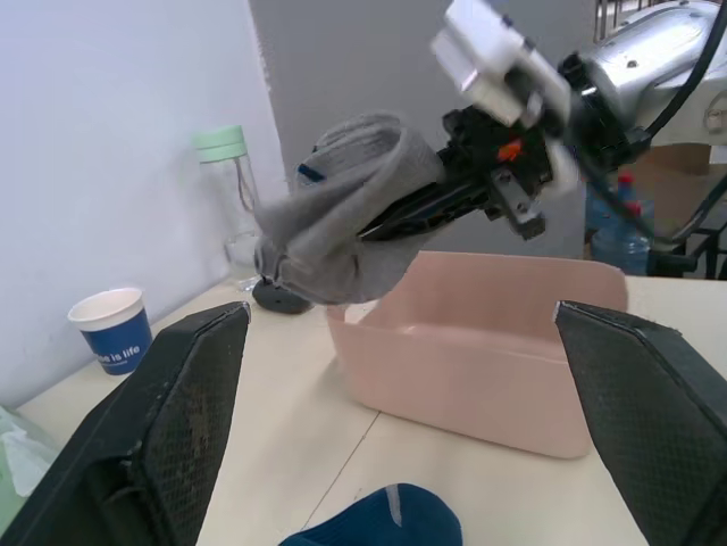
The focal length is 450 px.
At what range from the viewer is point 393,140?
216 mm

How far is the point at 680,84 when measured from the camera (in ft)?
0.707

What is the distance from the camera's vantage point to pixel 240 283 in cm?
74.2

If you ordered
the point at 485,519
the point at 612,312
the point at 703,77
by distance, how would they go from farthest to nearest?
the point at 485,519 → the point at 703,77 → the point at 612,312

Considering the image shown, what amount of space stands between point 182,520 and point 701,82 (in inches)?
10.88

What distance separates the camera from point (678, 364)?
66 millimetres

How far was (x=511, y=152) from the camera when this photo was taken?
214 mm

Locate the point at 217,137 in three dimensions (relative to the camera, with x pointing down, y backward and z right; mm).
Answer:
(-188, -642, -206)

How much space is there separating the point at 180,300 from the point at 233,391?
67.2cm

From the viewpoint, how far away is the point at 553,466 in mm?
329

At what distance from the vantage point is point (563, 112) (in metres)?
0.198

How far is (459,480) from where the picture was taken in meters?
0.333

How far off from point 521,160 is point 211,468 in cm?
19.2

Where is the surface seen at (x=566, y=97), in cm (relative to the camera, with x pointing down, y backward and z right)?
(-7.5, -19.5, 8.9)

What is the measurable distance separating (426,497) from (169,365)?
0.295m

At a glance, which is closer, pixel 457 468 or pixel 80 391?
pixel 457 468

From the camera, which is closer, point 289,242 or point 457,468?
point 289,242
